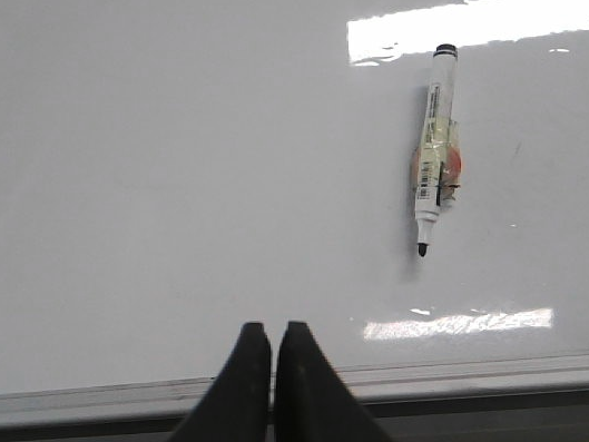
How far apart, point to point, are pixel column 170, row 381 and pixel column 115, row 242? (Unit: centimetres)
The straight-line distance between pixel column 170, row 381 and pixel column 115, row 242 is 10.0 centimetres.
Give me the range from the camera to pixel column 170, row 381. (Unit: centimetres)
Pixel column 170, row 381 is at a depth of 34.2 centimetres.
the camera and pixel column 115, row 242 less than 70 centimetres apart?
Yes.
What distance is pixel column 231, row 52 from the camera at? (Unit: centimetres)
Pixel column 231, row 52 has a depth from the camera of 39.7 centimetres.
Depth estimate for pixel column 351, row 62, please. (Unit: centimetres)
Pixel column 351, row 62 is at a depth of 38.5 centimetres.
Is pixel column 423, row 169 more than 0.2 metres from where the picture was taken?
Yes.
